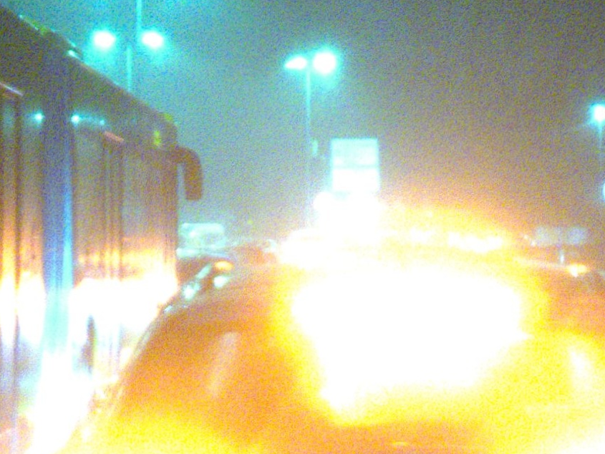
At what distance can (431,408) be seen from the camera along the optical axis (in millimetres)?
5203

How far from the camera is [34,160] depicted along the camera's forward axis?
13726 mm

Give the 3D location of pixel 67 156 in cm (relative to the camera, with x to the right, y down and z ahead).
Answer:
(-146, -43, 1539)

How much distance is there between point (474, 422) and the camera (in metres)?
5.47

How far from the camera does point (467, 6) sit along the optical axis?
5.16 m

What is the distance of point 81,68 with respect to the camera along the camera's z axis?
16204 millimetres

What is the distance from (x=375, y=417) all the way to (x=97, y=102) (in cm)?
1143

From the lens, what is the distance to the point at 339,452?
16.9 ft

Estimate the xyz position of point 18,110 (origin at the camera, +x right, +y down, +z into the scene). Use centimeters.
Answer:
(-154, -63, 1342)

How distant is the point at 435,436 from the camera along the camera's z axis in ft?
17.1

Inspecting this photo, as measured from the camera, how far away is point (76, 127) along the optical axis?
15.9 m

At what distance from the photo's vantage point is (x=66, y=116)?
605 inches

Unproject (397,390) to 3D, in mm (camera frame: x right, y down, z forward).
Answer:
(202, 345, 5199)

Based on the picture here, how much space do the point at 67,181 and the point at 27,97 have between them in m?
1.89

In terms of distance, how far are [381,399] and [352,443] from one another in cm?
18

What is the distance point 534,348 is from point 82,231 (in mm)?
10721
